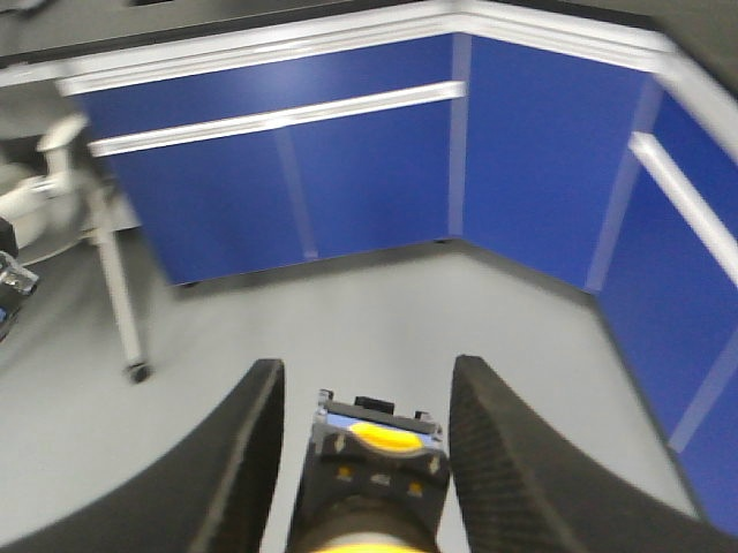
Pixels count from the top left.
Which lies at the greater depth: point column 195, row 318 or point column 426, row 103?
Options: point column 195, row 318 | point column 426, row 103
point column 195, row 318
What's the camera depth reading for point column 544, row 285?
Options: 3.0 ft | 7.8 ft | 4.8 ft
4.8 ft
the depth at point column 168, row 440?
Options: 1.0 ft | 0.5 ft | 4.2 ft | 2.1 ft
4.2 ft
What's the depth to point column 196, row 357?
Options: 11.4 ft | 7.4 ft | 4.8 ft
4.8 ft
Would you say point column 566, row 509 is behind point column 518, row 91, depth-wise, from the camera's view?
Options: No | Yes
No
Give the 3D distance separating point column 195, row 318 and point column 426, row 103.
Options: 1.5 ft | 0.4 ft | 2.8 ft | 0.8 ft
2.8 ft
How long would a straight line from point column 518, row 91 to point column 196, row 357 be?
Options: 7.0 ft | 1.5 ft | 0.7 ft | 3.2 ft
3.2 ft
